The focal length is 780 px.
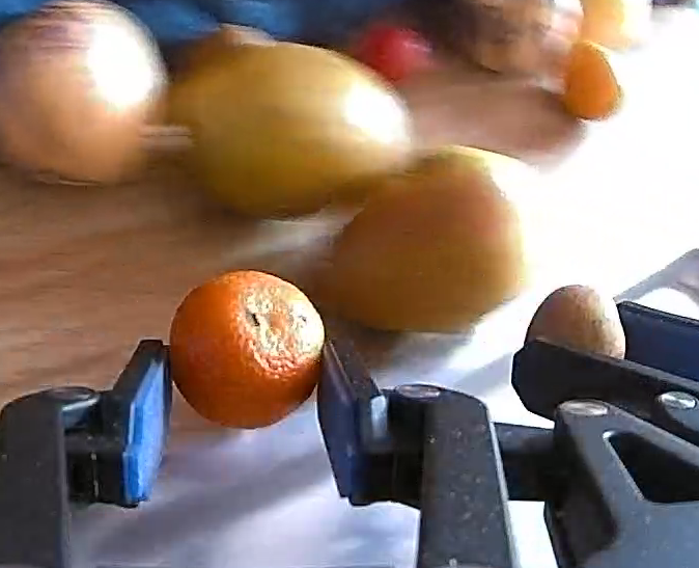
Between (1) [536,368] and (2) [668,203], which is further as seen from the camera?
(2) [668,203]

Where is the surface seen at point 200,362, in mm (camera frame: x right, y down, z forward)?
(-27, 15, 139)

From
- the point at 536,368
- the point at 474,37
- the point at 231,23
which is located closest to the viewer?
the point at 536,368

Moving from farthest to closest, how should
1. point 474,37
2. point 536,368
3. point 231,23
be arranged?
point 474,37 > point 231,23 > point 536,368

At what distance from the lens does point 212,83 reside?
8.13 inches

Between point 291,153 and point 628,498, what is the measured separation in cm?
15.0

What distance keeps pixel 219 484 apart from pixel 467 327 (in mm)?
85

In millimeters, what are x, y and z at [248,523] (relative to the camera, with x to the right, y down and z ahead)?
(-24, 62, 191)

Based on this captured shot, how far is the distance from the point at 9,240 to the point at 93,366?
4.5 centimetres

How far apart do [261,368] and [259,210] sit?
0.089 metres

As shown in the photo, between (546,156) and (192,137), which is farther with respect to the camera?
(546,156)

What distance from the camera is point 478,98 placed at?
1.011 feet

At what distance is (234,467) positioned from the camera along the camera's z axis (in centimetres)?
18.9

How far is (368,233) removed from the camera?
207 millimetres

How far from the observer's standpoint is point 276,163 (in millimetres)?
209

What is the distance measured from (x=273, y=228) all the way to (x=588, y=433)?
0.158m

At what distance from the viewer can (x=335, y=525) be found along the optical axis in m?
0.199

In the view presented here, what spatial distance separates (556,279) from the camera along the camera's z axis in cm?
27.4

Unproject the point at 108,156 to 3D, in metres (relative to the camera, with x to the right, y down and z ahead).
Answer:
(-0.066, -0.034, 0.202)

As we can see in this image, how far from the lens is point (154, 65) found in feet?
0.679

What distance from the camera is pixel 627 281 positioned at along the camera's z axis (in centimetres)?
27.1

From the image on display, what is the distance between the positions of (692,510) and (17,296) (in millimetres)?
178

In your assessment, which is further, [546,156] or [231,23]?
[546,156]
